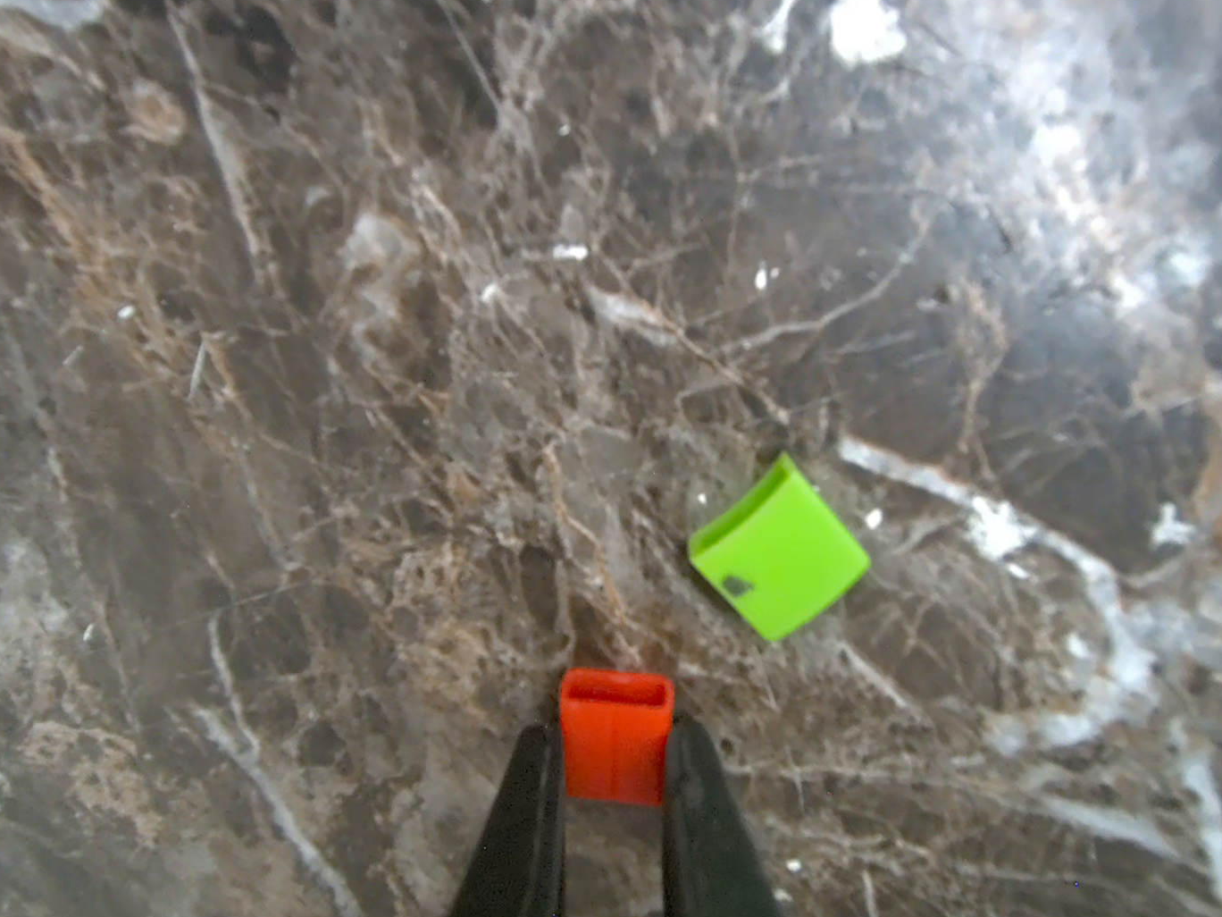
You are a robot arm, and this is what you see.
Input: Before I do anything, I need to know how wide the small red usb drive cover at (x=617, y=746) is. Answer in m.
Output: 0.016 meters
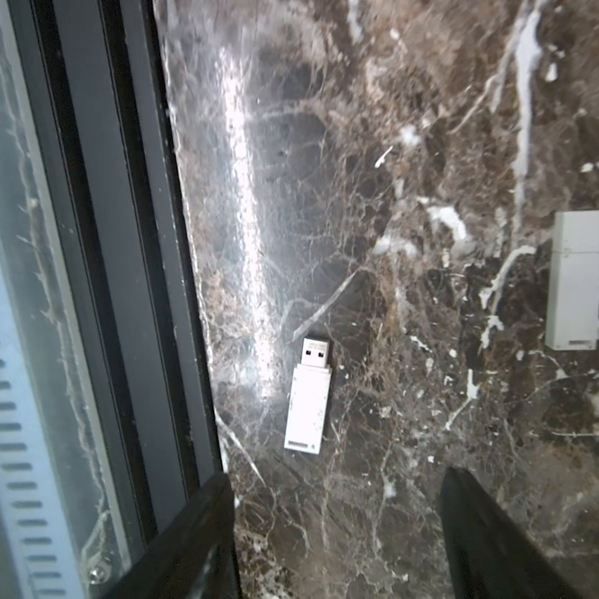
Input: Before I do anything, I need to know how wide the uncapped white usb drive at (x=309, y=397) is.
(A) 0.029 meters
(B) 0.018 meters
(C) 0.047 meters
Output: B
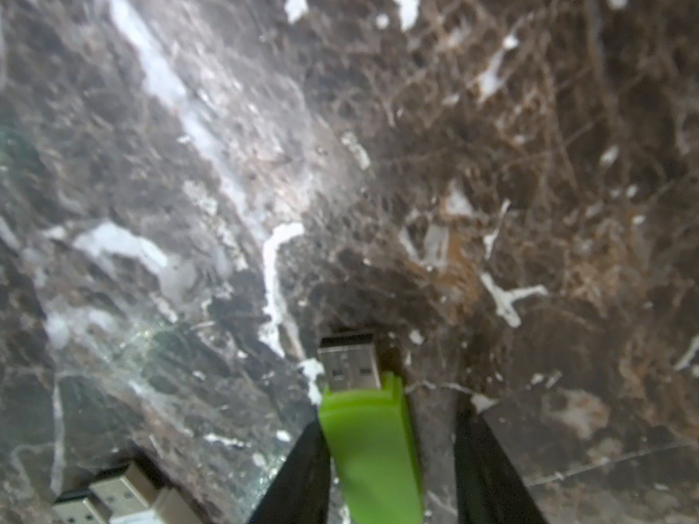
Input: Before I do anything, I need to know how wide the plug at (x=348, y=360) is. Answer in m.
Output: 0.012 meters
